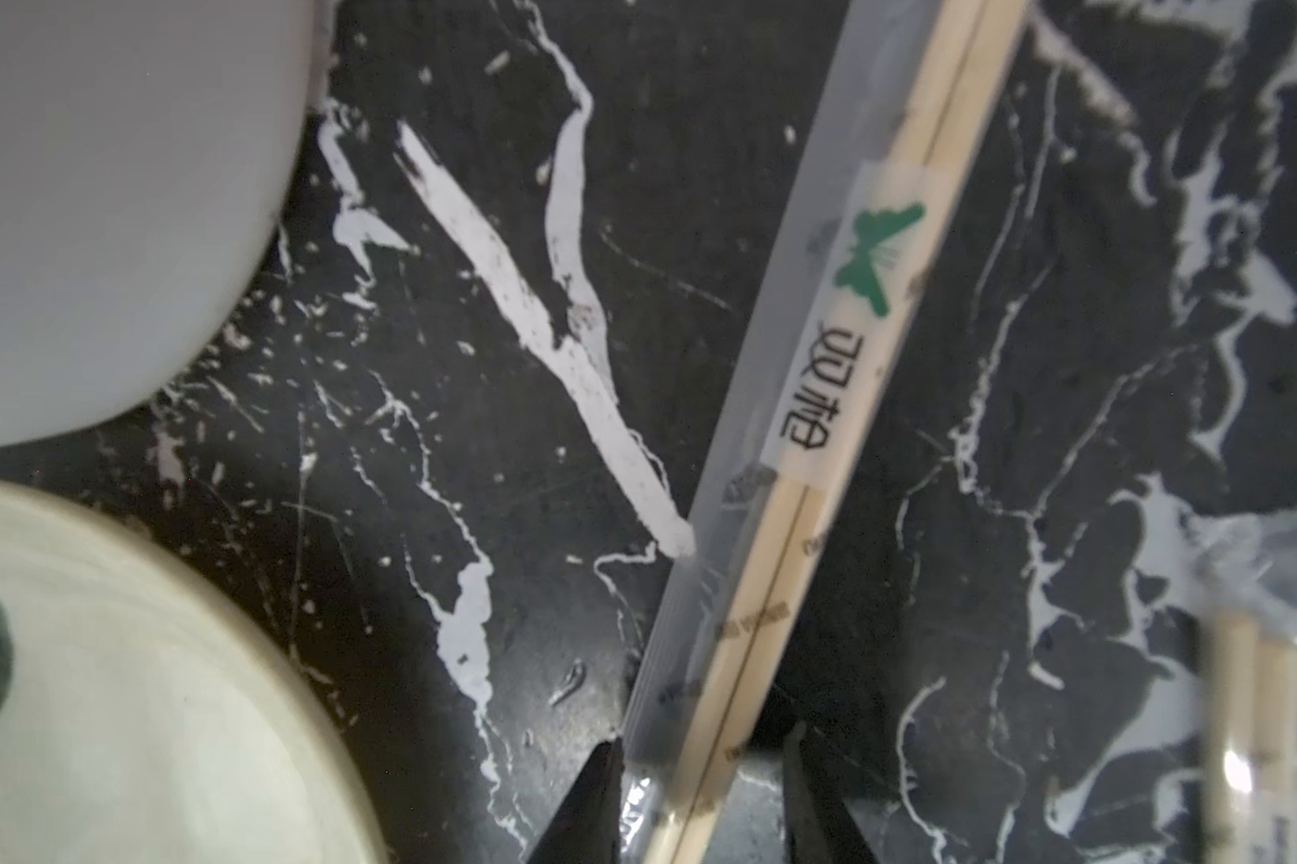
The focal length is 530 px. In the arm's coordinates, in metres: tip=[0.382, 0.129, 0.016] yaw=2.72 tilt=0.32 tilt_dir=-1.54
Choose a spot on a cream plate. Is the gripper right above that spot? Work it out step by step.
Cream plate: pixel (171, 804)
Going straight down, the gripper lands at: (732, 774)
Error right in the image ≈ -0.122 m
Error up in the image ≈ -0.021 m
Image right, in the arm's axes = (cos(yaw), sin(yaw)) = (cos(2.72), sin(2.72)) = (-0.912, 0.409)
Image up, in the arm's axes = (-sin(yaw), cos(yaw)) = (-0.409, -0.912)
Move = error right × image right + error up × image up = -0.122 × (-0.912, 0.409) + (-0.021) × (-0.409, -0.912) = (0.120, -0.031) m
Goal = tip + move = (0.382, 0.129) + (0.120, -0.031) = (0.502, 0.098) m
Distance to move = √(0.120² + (-0.031)²) = 0.124 m
Lined up (within 0.02 m)? 0.124 ≥ 0.02, so no
